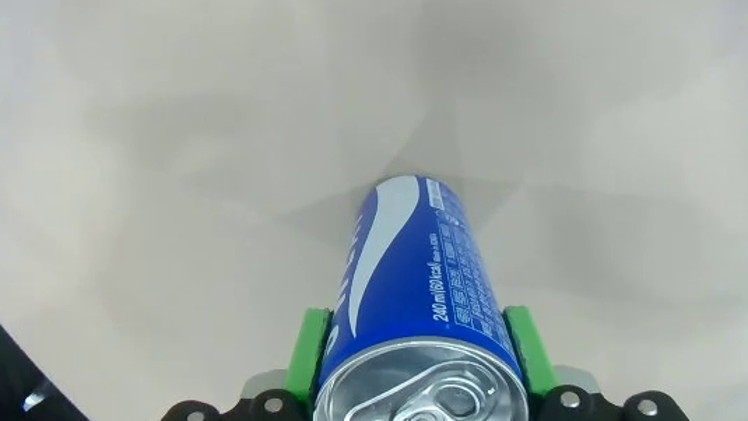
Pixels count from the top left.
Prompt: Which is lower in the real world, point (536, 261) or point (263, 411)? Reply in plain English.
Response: Of point (536, 261) and point (263, 411), point (536, 261) is lower.

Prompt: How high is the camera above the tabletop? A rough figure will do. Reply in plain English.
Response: The camera is 22 cm above the tabletop.

